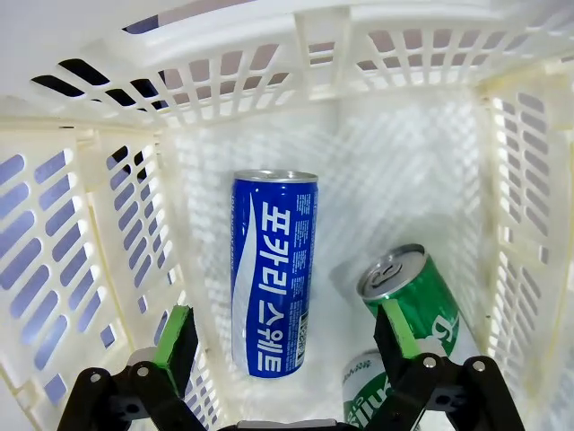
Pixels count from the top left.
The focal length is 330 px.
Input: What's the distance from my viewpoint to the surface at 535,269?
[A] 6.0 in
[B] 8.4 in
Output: [A]
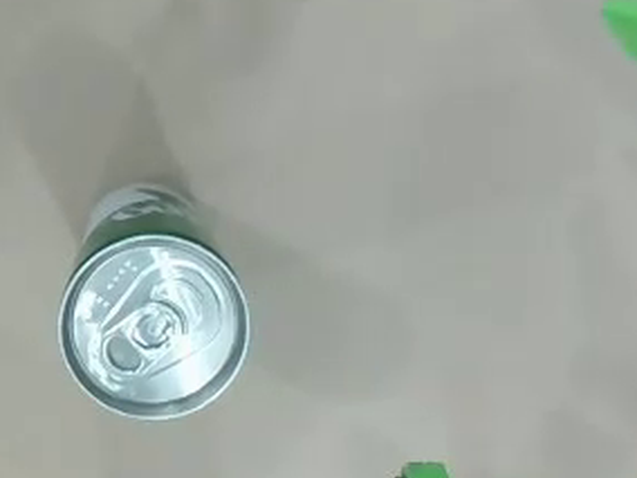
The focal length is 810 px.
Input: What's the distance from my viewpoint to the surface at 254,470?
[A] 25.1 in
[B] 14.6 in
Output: [B]
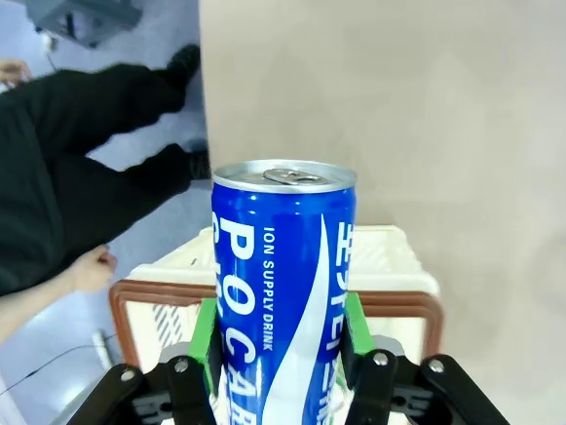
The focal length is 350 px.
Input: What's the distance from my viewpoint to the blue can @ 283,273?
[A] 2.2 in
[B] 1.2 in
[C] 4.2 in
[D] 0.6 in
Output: [C]
